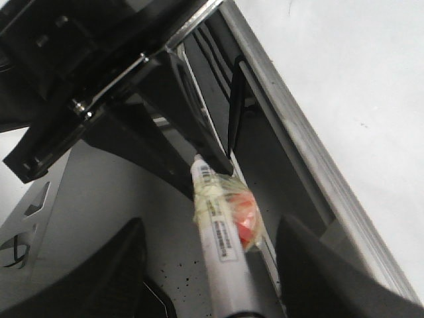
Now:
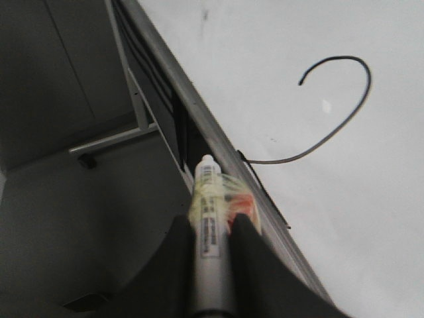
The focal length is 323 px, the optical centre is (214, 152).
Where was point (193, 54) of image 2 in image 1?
[275, 32]
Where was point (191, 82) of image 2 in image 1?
[270, 61]
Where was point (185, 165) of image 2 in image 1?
[232, 152]
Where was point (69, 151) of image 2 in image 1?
hidden
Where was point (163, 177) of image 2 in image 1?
hidden
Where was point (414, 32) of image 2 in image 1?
out of view
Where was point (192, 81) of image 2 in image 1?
[271, 59]
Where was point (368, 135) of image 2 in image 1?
out of view
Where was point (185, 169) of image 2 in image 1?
[231, 157]
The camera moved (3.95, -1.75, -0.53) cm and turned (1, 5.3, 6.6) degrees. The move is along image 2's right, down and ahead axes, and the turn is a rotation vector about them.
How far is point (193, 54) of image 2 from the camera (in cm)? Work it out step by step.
In image 1: (275, 32)
Lens distortion: small
Without the rotation = (275, 32) rotated by (-1, -5.3, -6.6) degrees = (231, 35)
Disparity in x = 231 - 193 = 38 px
Pixels from centre = 231 - 214 = 17 px
Depth = (focal length × move right - pixels from centre × move ahead) / disparity = (323 × 3.95 - 17 × (-0.53)) / 38 = (1275.85 - (-9.01)) / 38 = 1284.86 / 38 = 33.8 cm
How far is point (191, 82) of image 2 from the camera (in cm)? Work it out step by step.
In image 1: (270, 61)
Lens distortion: small
Without the rotation = (270, 61) rotated by (-1, -5.3, -6.6) degrees = (229, 64)
Disparity in x = 229 - 191 = 38 px
Pixels from centre = 229 - 214 = 15 px
Depth = (focal length × move right - pixels from centre × move ahead) / disparity = (323 × 3.95 - 15 × (-0.53)) / 38 = (1275.85 - (-7.95)) / 38 = 1283.8 / 38 = 33.8 cm
